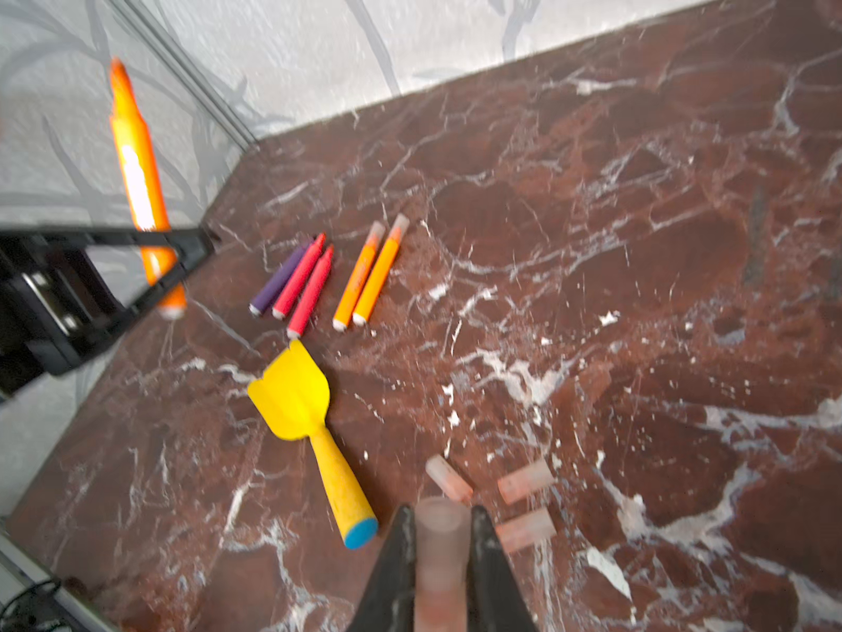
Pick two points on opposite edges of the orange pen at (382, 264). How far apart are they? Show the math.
Actual size ≈ 13.5 cm
Edge pixels: (357, 324), (403, 215)
Apparent size = √((403 − 357)² + (324 − 215)²) = 118 px
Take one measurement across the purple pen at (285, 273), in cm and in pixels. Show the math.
Actual size ≈ 10.6 cm
Edge pixels: (252, 313), (308, 246)
Apparent size = √((308 − 252)² + (313 − 246)²) = 87 px
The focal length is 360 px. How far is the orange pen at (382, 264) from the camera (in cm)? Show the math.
Distance from the camera = focal length × actual size / apparent size = 360 × 13.5 / 118 = 41.2 cm
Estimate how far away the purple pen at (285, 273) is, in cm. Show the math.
Distance from the camera = focal length × actual size / apparent size = 360 × 10.6 / 87 = 43.9 cm
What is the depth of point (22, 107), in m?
0.513
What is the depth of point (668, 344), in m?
0.253
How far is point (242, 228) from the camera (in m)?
0.588
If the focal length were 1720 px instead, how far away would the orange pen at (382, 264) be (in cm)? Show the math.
Distance from the camera = focal length × actual size / apparent size = 1720 × 13.5 / 118 = 196.8 cm
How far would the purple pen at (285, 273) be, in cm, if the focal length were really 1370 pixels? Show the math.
Distance from the camera = focal length × actual size / apparent size = 1370 × 10.6 / 87 = 166.9 cm
